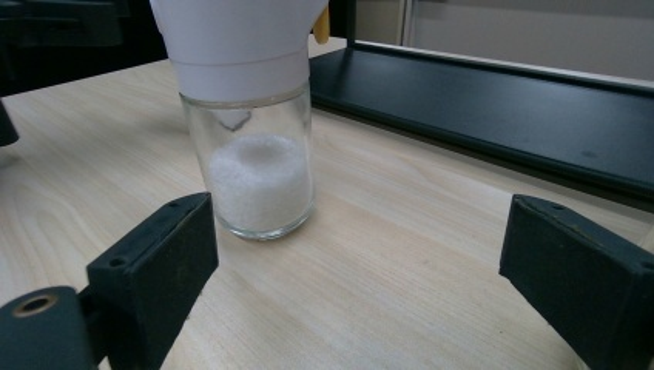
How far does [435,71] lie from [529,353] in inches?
13.26

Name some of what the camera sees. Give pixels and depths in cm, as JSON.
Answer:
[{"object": "black two-tier rack", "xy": [495, 108], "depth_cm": 30.5}]

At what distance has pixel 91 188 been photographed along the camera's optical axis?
230 millimetres

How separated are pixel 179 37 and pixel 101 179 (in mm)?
167

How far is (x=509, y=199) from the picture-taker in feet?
0.689

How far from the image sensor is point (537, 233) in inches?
3.23

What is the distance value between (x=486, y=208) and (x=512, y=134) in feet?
0.306

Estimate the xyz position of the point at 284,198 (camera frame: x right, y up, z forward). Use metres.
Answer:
(-0.021, -0.007, 0.169)

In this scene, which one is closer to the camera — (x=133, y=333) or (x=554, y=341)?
(x=133, y=333)

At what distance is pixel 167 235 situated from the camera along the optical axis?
71mm

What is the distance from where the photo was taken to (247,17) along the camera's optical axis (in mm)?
118

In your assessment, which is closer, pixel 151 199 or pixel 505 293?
pixel 505 293

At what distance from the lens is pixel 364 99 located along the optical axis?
0.331m

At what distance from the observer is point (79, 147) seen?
0.282 metres

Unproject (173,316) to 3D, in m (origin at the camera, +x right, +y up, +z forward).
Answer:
(-0.033, -0.028, 0.072)

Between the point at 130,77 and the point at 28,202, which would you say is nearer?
the point at 28,202

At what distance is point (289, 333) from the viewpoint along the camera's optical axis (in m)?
0.140

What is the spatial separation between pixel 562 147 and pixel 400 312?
190 mm
